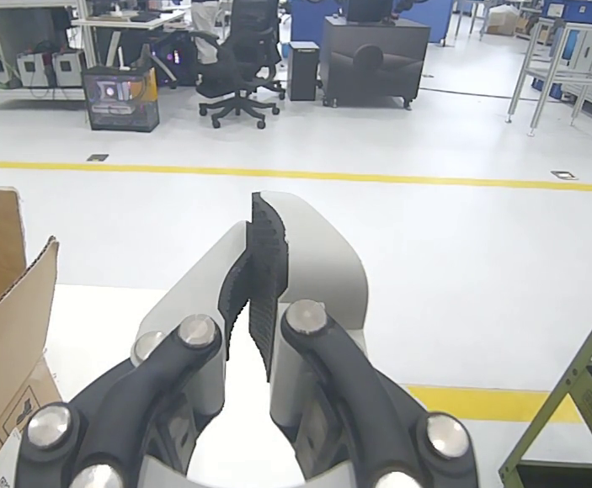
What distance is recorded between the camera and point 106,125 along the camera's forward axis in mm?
2802

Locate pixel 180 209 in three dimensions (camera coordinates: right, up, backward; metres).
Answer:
(-0.585, 0.171, -1.949)

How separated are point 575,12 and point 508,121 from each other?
3.150 feet

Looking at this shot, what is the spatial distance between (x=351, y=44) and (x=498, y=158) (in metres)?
1.492

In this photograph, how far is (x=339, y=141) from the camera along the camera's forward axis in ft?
9.291

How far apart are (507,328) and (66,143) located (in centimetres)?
272.9

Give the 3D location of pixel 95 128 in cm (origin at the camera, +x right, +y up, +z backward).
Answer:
(-149.3, 85.1, -280.4)

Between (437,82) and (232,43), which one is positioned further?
(437,82)

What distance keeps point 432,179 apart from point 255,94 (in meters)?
1.863

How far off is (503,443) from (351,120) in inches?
103.09

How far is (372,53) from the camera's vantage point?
3274 millimetres

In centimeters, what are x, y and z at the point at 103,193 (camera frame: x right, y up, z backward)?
(-102.7, 26.1, -202.7)

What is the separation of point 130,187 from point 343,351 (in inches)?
88.59

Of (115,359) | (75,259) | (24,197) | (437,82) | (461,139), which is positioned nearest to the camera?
(115,359)

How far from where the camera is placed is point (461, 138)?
296.5 cm

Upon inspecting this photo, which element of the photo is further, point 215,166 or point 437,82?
point 437,82

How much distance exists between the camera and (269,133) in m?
2.900

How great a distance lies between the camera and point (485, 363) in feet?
4.144

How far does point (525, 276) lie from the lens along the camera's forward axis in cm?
164.0

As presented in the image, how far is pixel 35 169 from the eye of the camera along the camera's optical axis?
220.0 centimetres

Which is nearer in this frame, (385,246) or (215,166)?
(385,246)

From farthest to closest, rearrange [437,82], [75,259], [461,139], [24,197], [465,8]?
[465,8] → [437,82] → [461,139] → [24,197] → [75,259]

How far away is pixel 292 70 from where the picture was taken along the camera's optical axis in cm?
344.7
